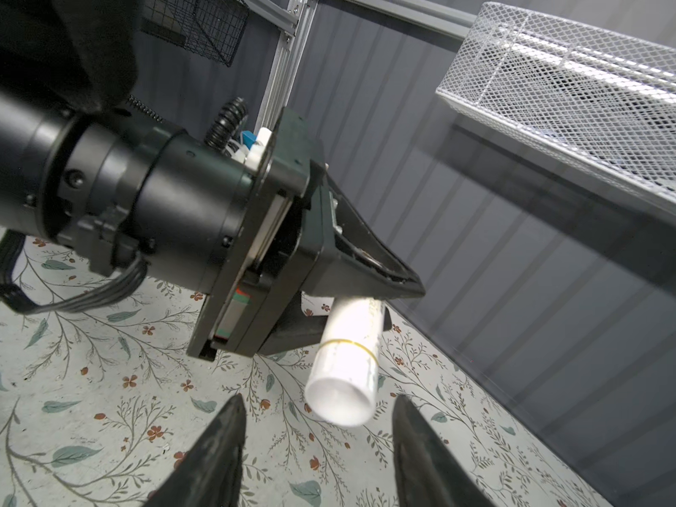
distance camera to the spot at (296, 89) (m)	0.711
camera range to the spot at (359, 172) (m)	0.643
straight-line distance the spot at (433, 379) to the spot at (190, 257) (m)	0.481
range to the spot at (433, 379) (m)	0.486
farthest of the spot at (600, 454) and the spot at (444, 92)	spot at (600, 454)
the spot at (190, 257) z-depth (m)	0.098
camera-to-spot at (287, 55) distance (m)	0.675
